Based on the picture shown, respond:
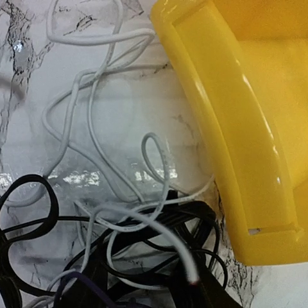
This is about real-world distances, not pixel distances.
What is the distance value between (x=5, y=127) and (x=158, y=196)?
0.09m

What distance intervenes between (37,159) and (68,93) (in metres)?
0.04

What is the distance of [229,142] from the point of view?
0.252 ft

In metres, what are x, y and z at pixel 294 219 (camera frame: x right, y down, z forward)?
(0.051, 0.024, 0.067)

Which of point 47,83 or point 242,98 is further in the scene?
point 47,83

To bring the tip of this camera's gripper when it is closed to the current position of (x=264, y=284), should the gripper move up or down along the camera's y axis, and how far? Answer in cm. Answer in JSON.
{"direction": "down", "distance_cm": 2.9}

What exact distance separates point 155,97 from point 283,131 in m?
0.08

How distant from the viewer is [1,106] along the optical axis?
0.10 m

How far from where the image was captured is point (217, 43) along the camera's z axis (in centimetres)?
7.4

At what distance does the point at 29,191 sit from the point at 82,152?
0.03 meters

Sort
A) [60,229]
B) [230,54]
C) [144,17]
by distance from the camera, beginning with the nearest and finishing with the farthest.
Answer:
[230,54] → [60,229] → [144,17]

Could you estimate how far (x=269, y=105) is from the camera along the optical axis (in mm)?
121

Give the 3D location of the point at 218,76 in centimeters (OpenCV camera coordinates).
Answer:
(2.4, -2.8, 7.6)

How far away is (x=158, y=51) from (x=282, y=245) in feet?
0.37

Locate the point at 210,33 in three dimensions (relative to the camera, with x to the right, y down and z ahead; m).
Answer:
(0.022, -0.046, 0.074)

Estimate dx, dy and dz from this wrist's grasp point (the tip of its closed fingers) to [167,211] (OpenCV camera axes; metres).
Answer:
(0.010, -0.025, 0.004)

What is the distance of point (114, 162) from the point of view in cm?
10.4

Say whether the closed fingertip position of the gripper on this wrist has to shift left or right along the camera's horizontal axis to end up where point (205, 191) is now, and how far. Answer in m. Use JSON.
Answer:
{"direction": "right", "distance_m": 0.029}

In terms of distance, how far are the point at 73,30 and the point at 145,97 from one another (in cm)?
6.1

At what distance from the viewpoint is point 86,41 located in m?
0.11

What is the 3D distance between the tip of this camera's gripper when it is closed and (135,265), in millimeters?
7

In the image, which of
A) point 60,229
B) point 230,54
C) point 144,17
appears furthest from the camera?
point 144,17

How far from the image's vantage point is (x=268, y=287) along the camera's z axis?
4.27 inches

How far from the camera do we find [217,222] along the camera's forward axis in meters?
0.11

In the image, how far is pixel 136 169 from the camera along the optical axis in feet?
0.34

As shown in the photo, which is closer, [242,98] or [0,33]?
[242,98]
